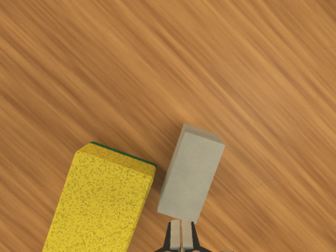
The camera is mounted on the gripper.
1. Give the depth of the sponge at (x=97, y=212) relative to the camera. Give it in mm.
213
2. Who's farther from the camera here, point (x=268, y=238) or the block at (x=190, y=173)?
point (x=268, y=238)
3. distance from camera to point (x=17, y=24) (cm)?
22.8
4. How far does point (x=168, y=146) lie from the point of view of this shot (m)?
0.239
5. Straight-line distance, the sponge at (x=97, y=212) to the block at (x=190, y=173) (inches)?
3.1
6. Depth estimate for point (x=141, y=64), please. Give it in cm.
22.9
